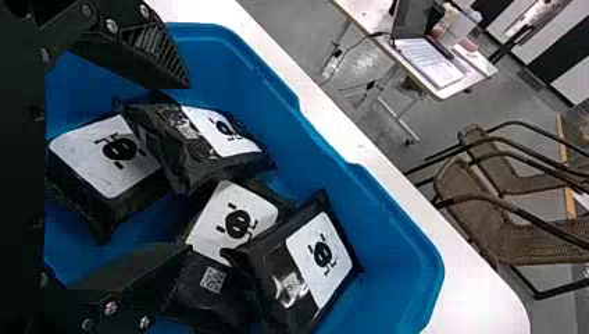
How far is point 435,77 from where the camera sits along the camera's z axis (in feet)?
3.351

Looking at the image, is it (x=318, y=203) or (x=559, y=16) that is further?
(x=559, y=16)

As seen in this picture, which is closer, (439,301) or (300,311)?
(300,311)

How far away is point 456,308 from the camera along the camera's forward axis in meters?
0.347

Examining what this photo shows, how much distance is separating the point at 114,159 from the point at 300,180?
16.3 cm

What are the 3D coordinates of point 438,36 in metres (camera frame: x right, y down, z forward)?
(0.629, -0.581, 1.350)

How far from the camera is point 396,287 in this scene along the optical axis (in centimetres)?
24.9

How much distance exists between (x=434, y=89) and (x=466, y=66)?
22.44 inches

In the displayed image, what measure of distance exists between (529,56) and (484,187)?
6773mm

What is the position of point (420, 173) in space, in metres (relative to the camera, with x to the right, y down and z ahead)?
(0.820, 0.051, 2.031)

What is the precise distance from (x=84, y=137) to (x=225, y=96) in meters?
0.151

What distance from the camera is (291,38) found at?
235.6 centimetres

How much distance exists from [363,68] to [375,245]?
2683mm

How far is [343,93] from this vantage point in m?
1.788

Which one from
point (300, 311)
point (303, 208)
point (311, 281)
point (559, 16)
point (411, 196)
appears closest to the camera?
point (300, 311)

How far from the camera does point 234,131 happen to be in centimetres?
26.5

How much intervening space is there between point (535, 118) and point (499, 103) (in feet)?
3.676

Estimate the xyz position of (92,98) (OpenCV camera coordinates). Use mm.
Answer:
(-173, -57, 251)

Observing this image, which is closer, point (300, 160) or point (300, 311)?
point (300, 311)

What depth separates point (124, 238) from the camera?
217 millimetres

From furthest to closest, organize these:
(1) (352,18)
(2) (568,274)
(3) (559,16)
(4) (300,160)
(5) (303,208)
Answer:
(3) (559,16)
(2) (568,274)
(1) (352,18)
(4) (300,160)
(5) (303,208)

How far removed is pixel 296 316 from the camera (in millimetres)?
201

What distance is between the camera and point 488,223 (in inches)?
48.75
